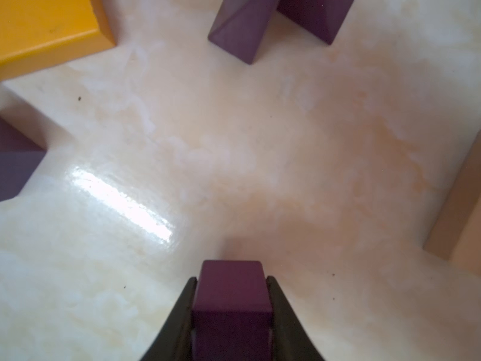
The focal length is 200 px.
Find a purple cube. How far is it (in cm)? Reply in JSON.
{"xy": [232, 306], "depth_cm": 7.0}
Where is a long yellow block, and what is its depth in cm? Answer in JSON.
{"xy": [2, 39], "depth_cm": 8.6}
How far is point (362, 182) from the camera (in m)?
0.120
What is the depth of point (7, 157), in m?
0.086
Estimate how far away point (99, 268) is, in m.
0.114
